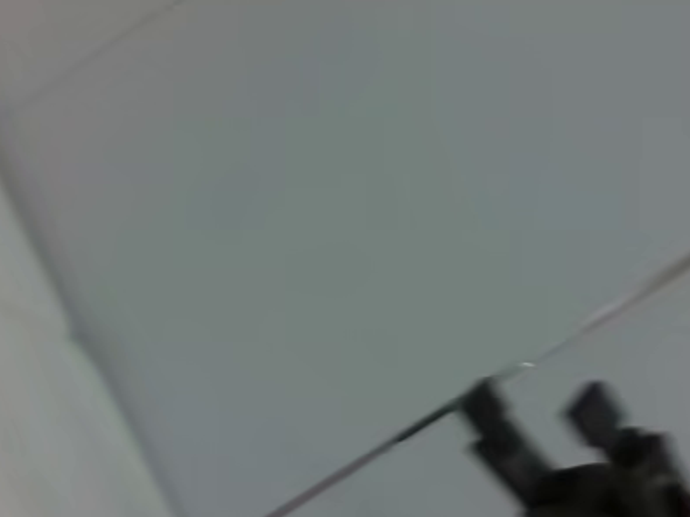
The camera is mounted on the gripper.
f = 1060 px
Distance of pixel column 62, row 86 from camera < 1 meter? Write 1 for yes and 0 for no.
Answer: 1
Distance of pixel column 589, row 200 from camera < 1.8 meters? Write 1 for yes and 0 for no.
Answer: 1
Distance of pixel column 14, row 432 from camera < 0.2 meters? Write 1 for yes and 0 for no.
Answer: 0
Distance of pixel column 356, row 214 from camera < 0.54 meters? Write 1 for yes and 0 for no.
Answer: 0
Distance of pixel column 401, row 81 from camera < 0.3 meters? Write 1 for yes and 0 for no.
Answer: 0
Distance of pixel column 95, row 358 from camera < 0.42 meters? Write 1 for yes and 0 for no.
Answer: 0
